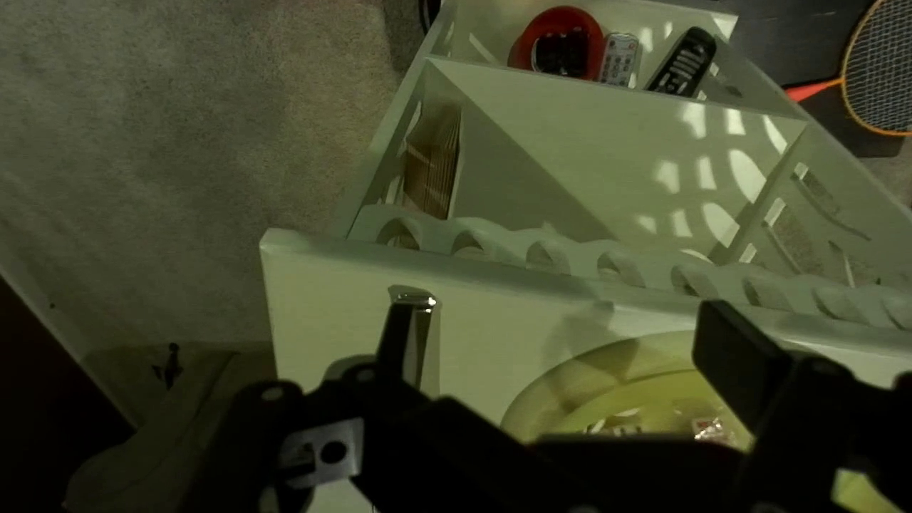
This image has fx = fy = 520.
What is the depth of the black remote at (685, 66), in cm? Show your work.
Actual span ≈ 5.6 cm
Endpoints: (669, 55), (701, 78)
Span in pixels = sqrt((701 - 669)^2 + (78 - 55)^2) = 39 px
Distance = focal length * actual span / span in pixels = 520 * 5.6 / 39 = 74.7 cm
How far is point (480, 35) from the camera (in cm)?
77.7
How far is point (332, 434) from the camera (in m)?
0.112
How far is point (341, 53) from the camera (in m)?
1.301
